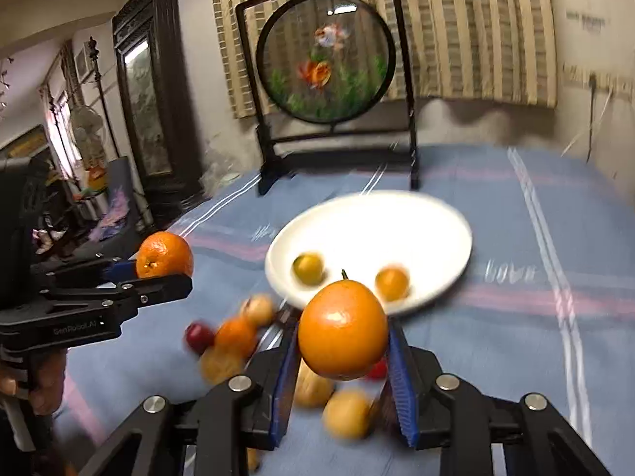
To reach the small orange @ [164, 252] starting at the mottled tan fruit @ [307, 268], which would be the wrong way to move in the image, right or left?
right
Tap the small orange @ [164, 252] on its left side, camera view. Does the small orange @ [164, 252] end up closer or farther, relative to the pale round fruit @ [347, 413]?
closer
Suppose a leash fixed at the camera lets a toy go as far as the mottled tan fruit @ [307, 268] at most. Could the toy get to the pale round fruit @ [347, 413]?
yes
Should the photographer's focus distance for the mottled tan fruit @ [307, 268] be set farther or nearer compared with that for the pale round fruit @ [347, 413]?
farther
